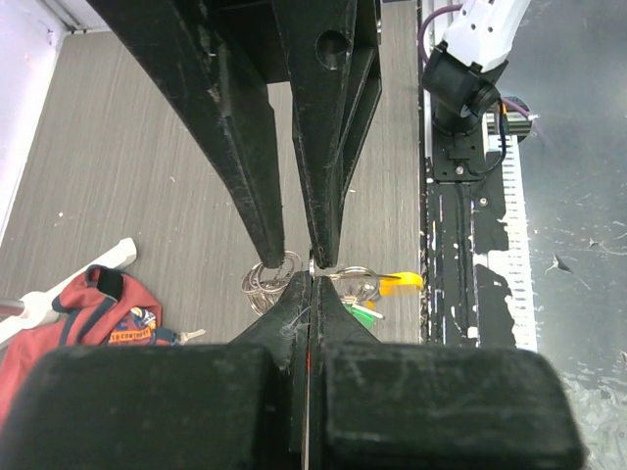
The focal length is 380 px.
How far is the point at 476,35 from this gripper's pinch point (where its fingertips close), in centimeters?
38.3

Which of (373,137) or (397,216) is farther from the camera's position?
(373,137)

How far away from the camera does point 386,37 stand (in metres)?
0.636

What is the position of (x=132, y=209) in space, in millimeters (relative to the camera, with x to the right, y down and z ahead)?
(-297, -45, 626)

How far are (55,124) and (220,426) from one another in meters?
0.864

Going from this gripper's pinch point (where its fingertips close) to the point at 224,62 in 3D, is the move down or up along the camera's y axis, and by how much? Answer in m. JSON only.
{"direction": "up", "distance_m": 0.065}

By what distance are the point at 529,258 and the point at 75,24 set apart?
0.959 metres

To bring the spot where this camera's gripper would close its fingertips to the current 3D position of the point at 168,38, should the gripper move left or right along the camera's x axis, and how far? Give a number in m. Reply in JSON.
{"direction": "left", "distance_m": 0.033}

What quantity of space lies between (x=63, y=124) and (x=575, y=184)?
855 mm

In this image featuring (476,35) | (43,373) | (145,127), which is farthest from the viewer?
(145,127)

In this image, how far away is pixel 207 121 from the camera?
109 mm

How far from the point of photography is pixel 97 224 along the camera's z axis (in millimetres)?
629

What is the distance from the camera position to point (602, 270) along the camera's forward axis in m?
0.473

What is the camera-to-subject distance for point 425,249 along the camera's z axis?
1.716 ft

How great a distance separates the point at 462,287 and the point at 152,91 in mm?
620

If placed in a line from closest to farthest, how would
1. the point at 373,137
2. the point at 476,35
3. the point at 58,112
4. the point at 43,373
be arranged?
the point at 43,373, the point at 476,35, the point at 373,137, the point at 58,112

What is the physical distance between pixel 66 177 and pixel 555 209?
0.780m

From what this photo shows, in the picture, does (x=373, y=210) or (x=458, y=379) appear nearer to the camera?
(x=458, y=379)

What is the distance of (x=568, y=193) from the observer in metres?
0.507

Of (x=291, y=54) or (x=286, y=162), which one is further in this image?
(x=286, y=162)

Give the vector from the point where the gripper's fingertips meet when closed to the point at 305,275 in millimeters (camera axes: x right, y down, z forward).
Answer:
(-1, -3, -10)

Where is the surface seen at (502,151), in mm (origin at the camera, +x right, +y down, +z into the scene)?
(264, -120, 535)

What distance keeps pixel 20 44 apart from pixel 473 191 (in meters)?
0.847

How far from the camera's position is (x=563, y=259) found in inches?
19.09

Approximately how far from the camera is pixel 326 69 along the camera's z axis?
0.315ft

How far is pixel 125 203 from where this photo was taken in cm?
63.1

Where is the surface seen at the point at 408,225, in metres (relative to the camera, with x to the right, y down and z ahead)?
(0.131, -0.015, 0.536)
